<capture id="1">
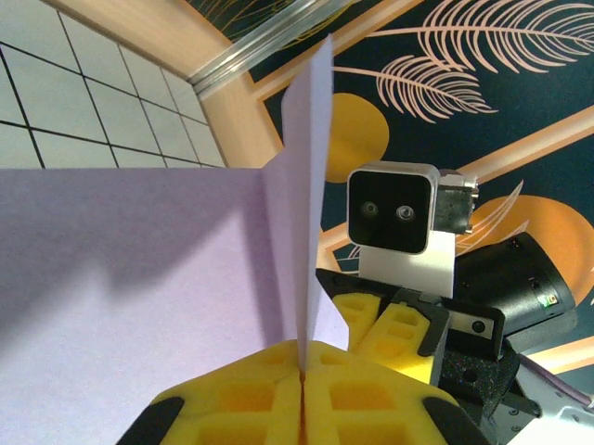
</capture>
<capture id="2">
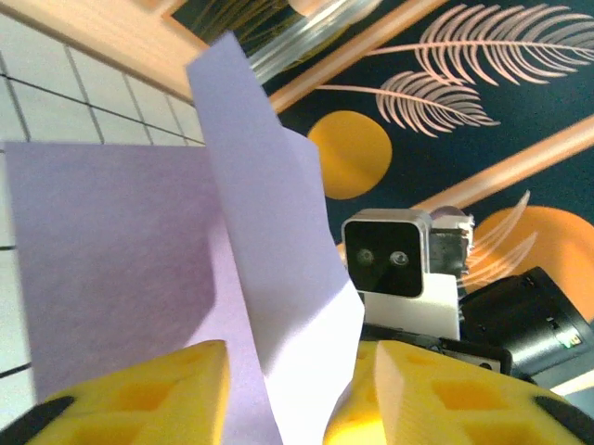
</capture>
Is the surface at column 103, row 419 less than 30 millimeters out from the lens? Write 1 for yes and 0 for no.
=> 0
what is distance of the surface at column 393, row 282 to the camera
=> 191 millimeters from the camera.
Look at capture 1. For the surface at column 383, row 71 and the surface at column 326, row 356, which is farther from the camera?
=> The surface at column 383, row 71, I'd say.
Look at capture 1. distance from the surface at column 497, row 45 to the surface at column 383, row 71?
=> Close to 200 millimeters.
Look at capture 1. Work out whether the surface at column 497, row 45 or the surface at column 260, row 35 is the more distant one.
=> Probably the surface at column 260, row 35.
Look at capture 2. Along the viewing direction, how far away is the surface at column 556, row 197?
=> 618 millimeters, roughly.
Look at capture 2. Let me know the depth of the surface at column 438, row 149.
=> Looks like 687 millimeters.
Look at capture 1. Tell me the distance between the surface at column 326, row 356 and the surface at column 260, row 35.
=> roughly 793 millimeters
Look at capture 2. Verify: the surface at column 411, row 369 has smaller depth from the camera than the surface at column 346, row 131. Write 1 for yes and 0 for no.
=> 1
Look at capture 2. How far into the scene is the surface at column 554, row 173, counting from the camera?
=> About 620 millimeters.
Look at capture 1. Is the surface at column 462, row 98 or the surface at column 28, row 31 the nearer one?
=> Looks like the surface at column 28, row 31.
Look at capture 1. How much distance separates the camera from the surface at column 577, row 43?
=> That's 613 millimeters.
